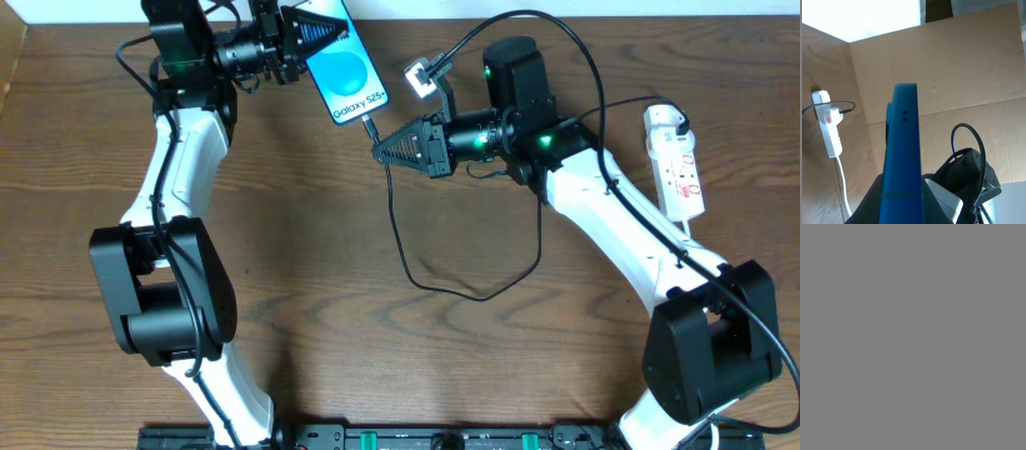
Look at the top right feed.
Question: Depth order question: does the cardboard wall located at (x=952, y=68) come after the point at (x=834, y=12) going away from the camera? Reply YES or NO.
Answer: YES.

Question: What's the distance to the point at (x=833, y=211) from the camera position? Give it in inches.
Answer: ~23.4 in.

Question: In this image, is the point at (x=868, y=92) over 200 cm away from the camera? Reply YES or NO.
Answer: NO.

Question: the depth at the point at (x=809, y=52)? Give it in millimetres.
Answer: ~621 mm.

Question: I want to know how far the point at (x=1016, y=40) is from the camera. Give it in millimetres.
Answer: ~887 mm.

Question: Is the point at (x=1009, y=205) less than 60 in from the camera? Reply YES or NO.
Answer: NO.

